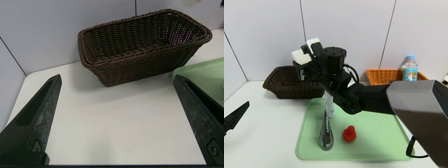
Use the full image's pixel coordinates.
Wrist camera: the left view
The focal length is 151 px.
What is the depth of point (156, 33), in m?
0.477
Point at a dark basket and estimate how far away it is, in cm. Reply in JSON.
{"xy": [142, 46], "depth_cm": 49.2}
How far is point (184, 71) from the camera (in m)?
0.381
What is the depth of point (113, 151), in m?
0.275
